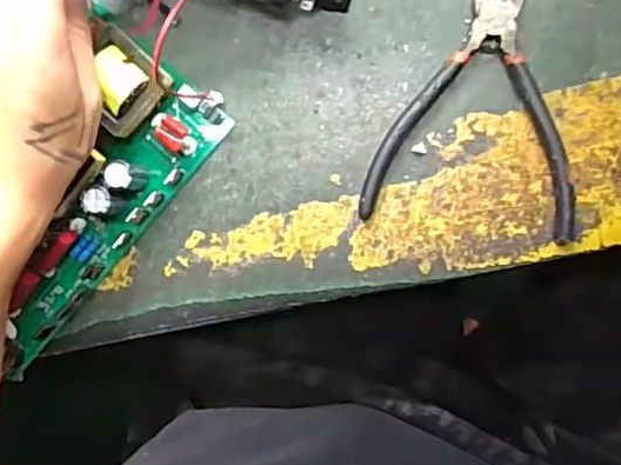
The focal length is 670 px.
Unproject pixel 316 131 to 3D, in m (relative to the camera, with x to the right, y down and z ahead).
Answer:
(0.003, -0.058, 0.390)

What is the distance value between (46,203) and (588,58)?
11.67 inches

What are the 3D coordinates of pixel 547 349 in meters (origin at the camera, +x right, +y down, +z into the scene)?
(0.194, 0.096, 0.564)

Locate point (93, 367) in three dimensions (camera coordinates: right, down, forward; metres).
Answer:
(-0.336, 0.210, 1.015)

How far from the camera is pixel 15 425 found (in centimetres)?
96.7

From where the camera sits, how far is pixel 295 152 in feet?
1.288

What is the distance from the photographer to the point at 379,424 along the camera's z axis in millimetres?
417

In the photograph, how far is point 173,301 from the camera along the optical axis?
401mm

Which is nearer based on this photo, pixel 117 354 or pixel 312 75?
pixel 312 75

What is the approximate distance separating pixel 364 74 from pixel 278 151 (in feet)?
0.213

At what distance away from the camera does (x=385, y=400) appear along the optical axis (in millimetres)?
469

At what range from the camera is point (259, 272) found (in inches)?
15.60

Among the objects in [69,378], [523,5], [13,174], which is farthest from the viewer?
[69,378]

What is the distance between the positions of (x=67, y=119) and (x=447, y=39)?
20.9 centimetres

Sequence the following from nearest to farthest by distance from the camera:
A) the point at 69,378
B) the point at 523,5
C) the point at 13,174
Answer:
the point at 13,174
the point at 523,5
the point at 69,378

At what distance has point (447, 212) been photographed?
0.386 metres

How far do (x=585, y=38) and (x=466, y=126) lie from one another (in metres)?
0.077

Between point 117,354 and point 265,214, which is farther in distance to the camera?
point 117,354

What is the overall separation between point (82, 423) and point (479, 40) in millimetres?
867

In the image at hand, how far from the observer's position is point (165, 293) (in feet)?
1.316

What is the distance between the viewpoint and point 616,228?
37.9cm

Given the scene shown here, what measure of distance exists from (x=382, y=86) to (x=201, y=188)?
0.394 ft

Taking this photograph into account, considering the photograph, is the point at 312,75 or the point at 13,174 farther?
the point at 312,75
